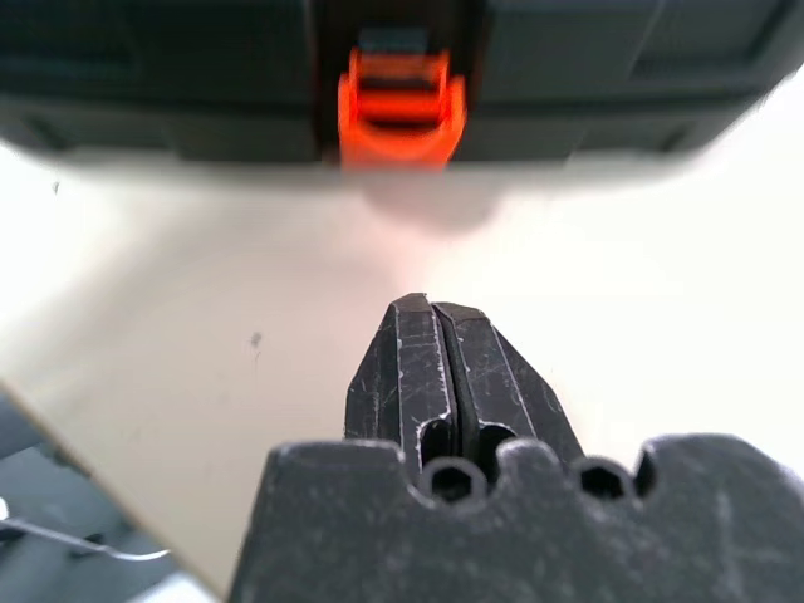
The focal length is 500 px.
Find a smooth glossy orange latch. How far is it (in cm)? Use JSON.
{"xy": [397, 124], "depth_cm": 12.4}
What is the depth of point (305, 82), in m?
0.119
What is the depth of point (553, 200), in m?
0.155
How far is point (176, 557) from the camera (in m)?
0.108
